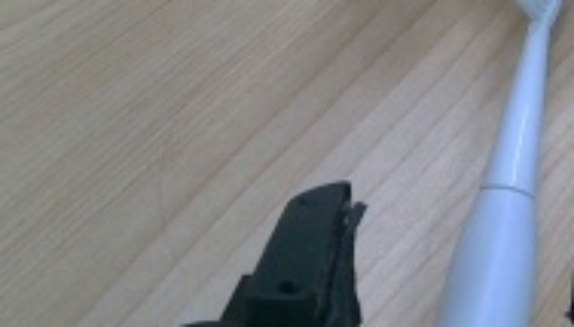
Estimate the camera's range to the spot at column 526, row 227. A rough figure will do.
Roughly 17 cm.

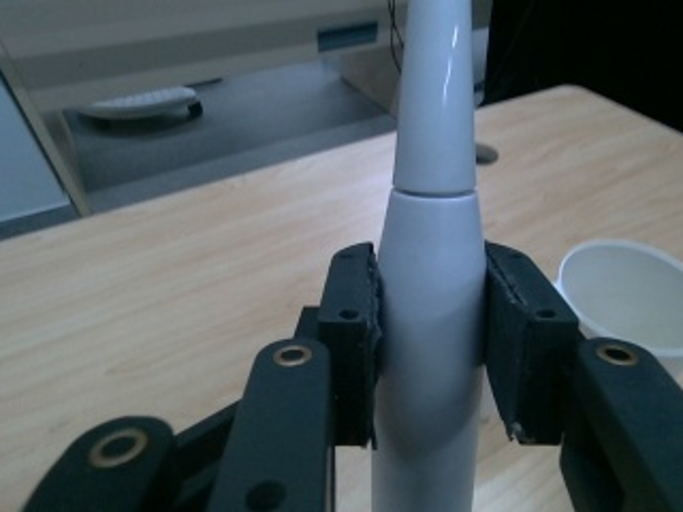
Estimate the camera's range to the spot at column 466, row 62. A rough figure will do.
Roughly 8 cm.

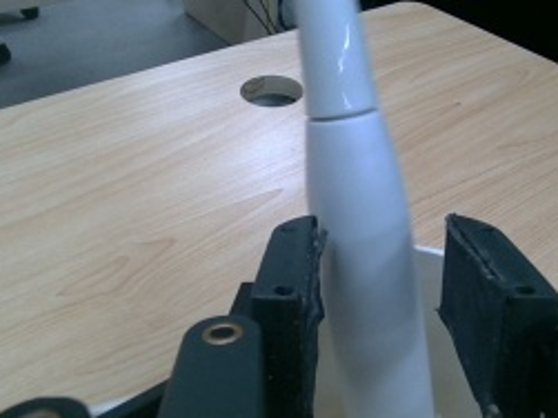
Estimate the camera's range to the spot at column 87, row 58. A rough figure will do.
Roughly 166 cm.

